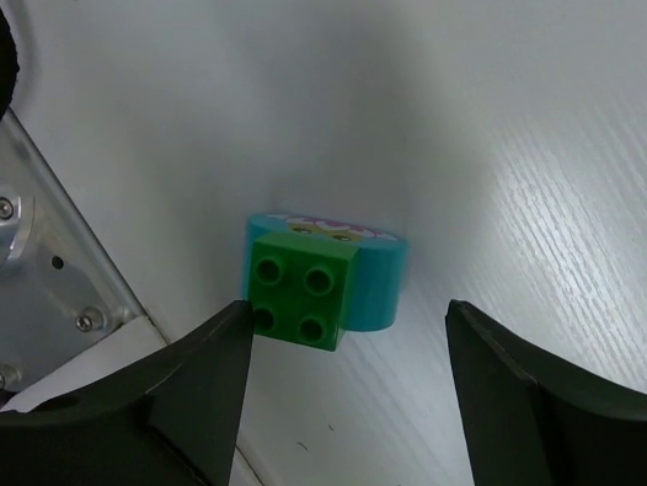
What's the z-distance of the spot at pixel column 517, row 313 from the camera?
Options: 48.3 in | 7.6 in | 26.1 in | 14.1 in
7.6 in
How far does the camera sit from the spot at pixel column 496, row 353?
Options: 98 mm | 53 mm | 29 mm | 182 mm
98 mm
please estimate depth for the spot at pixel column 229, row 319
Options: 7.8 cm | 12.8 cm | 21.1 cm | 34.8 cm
12.8 cm
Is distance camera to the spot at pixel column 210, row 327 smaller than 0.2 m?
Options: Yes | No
Yes
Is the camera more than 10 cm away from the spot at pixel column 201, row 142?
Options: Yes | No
Yes
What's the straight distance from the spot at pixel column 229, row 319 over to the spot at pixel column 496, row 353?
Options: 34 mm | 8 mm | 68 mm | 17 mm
68 mm
